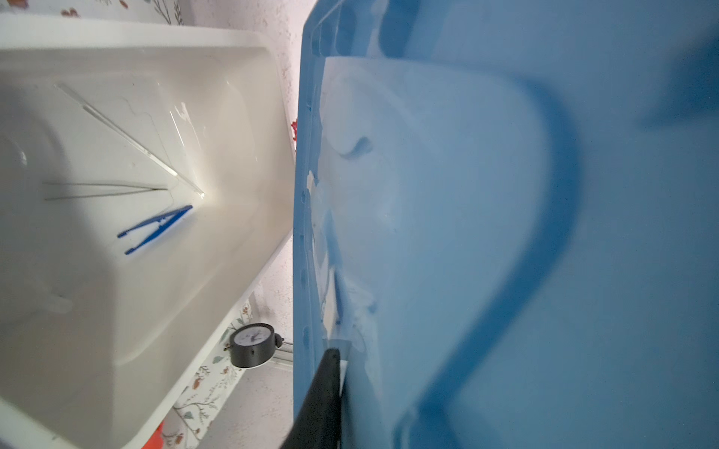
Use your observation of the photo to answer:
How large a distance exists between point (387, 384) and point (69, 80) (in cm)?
38.8

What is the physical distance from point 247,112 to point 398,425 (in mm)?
380

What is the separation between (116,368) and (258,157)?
0.886 ft

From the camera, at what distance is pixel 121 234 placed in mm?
305

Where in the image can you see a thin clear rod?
[131, 140]

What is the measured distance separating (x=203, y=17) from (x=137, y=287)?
394 millimetres

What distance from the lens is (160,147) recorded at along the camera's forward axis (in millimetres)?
344

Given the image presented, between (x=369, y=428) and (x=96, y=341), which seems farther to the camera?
(x=96, y=341)

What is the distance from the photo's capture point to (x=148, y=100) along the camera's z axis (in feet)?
1.067

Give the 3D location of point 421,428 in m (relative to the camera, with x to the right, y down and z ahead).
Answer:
(0.013, 0.038, 0.049)

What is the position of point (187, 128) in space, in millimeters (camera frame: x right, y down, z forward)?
(-259, -129, 382)

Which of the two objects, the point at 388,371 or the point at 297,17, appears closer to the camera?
the point at 388,371

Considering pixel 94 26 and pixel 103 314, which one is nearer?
pixel 94 26

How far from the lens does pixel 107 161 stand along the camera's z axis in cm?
28.5

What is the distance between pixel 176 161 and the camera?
1.209ft

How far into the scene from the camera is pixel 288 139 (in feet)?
1.165

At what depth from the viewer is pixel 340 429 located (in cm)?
7.4

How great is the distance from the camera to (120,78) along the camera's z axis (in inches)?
11.54
